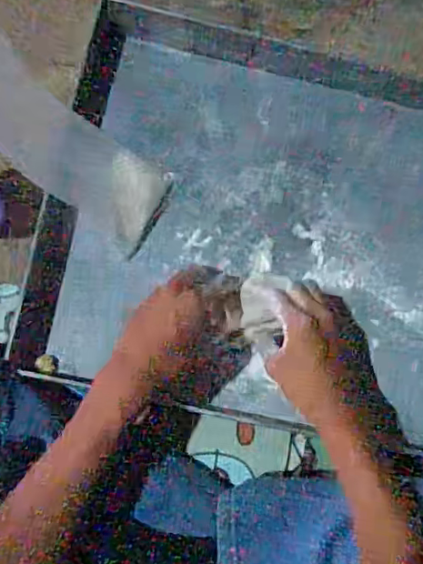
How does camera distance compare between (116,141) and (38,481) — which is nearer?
(38,481)

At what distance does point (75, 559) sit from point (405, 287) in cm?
44.4

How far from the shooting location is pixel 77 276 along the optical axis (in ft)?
1.96

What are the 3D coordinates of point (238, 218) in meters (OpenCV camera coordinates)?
(0.032, -0.068, 0.637)

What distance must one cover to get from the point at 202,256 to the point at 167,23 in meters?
0.26

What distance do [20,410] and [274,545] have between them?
0.824 feet

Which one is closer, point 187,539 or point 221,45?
point 187,539

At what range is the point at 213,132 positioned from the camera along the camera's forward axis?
65.0 cm

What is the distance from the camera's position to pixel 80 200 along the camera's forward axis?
0.61 metres

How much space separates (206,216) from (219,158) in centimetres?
6.9

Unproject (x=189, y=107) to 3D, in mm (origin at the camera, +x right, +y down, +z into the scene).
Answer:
(-24, -193, 653)

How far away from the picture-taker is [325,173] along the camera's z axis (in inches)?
25.55

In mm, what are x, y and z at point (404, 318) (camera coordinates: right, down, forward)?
(220, 44, 618)

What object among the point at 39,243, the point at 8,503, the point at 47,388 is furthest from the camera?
the point at 39,243

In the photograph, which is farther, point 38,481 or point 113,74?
point 113,74

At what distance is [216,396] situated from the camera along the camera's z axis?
0.57m

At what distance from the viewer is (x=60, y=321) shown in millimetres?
585

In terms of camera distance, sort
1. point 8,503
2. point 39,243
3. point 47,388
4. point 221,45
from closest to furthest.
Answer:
point 8,503 < point 47,388 < point 39,243 < point 221,45

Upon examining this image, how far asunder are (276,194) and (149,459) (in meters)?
0.33

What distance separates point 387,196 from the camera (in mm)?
641

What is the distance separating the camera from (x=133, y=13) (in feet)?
2.11

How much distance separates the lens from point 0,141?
1.918 ft

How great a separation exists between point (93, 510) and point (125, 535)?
0.117 ft
